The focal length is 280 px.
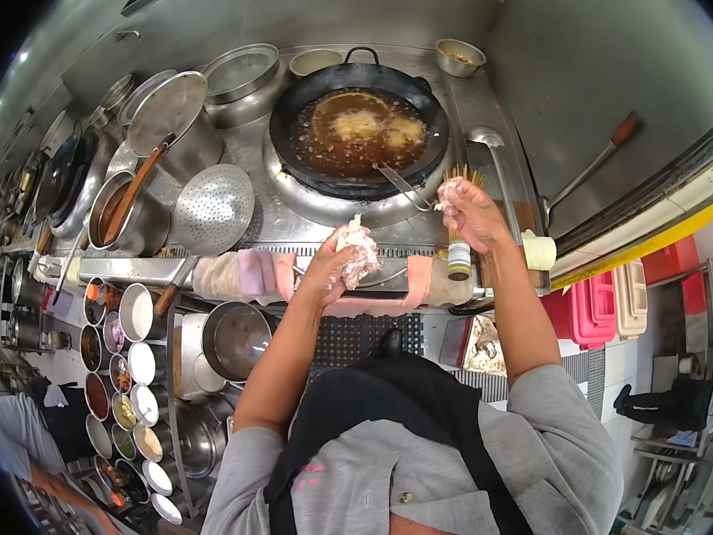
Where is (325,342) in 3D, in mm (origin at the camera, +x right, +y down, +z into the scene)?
(-151, 364, 1294)

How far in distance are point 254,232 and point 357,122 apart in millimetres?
392

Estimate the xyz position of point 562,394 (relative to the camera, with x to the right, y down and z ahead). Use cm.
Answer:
(24.7, 15.4, 23.4)

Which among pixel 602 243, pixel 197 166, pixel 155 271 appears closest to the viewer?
pixel 602 243

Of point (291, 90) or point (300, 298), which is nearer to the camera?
point (300, 298)

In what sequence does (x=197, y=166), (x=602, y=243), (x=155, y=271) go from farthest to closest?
(x=197, y=166), (x=155, y=271), (x=602, y=243)

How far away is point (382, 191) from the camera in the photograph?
597 millimetres

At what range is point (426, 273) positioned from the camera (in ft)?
1.959

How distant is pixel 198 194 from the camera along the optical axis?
66.6 cm

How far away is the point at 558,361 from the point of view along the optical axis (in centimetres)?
31.5

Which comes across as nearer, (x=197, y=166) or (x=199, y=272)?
(x=199, y=272)

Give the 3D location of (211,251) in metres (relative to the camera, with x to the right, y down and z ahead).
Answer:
(-0.378, -0.044, 0.641)

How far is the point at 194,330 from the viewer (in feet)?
3.714

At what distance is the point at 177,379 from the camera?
3.889 feet

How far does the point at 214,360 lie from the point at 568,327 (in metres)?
1.291

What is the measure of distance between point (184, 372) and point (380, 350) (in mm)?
984

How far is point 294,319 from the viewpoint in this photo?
41.2 cm

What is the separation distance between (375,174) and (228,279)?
427 mm

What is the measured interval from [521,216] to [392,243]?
14.26 inches

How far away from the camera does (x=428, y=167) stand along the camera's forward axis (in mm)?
601

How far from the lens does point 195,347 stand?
111.2 centimetres

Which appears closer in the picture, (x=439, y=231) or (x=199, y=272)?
(x=199, y=272)

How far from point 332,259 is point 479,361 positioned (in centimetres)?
84.5
